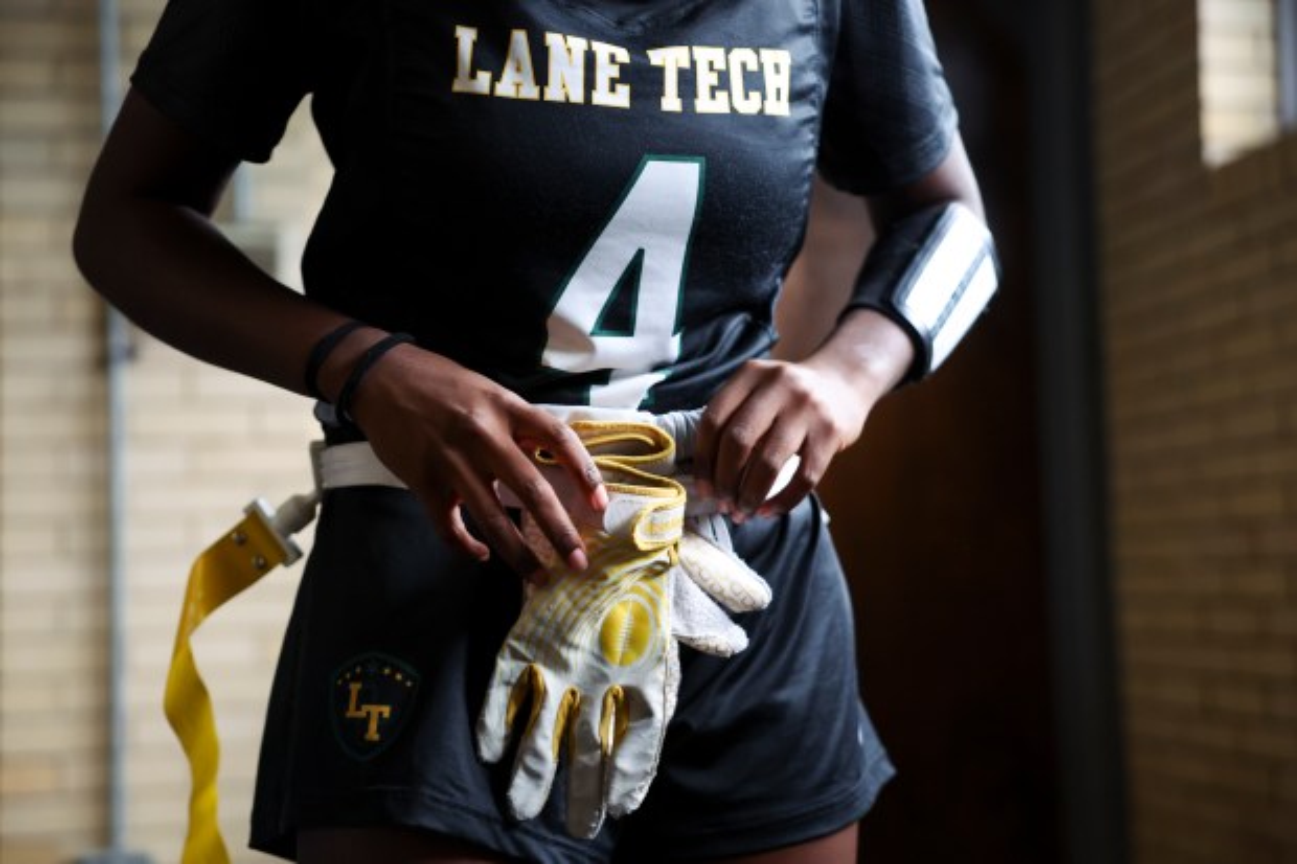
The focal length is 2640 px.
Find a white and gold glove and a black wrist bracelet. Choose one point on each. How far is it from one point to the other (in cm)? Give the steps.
White and gold glove: at (611, 634), depth ≈ 144.1 cm
Black wrist bracelet: at (365, 369), depth ≈ 140.7 cm
Gap across the image ≈ 19.5 cm
Depth gap = 144.1 - 140.7 = 3.4 cm
Total distance = sqrt(gap across the image^2 + depth gap^2) = sqrt(19.5^2 + 3.4^2) = 19.8 cm
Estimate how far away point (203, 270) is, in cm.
148.7
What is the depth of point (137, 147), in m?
1.501
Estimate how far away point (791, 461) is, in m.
1.467
